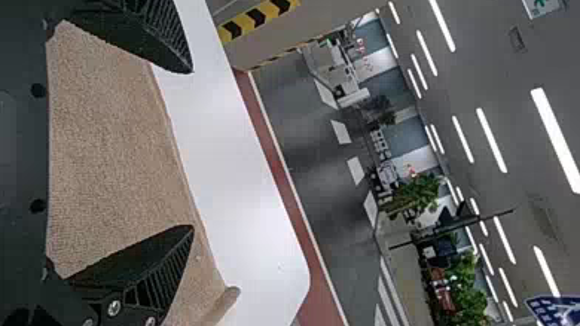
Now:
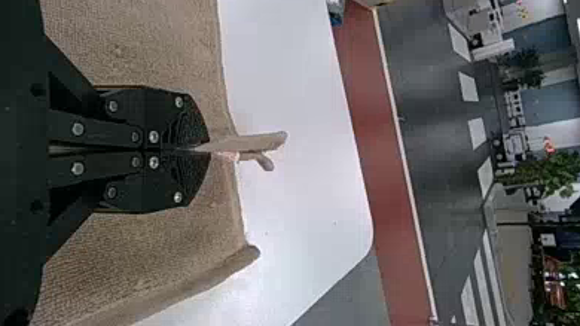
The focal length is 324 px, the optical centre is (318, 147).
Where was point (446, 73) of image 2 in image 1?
[320, 122]
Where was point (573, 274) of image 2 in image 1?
[453, 277]
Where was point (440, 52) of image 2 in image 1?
[312, 104]
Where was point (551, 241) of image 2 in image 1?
[431, 253]
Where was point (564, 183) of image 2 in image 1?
[430, 201]
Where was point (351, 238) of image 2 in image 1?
[294, 279]
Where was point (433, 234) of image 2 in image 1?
[339, 272]
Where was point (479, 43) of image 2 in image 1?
[342, 93]
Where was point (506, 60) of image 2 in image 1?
[366, 105]
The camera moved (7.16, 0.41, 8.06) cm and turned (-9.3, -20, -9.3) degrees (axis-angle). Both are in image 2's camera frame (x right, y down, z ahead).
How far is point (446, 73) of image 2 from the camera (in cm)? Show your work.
Match in image 1: (320, 122)
Lens distortion: small
Without the rotation = (320, 122) rotated by (9.3, 20, 9.3) degrees = (449, 75)
Shift in x = 449 - 446 = 3 px, too small to triangulate
Depth ≈ 530.5 cm
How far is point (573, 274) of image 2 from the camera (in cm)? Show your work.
Match in image 1: (453, 277)
Lens distortion: small
Without the rotation = (453, 277) rotated by (9.3, 20, 9.3) degrees = (575, 274)
Shift in x = 575 - 573 = 2 px, too small to triangulate
Depth ≈ 987.4 cm
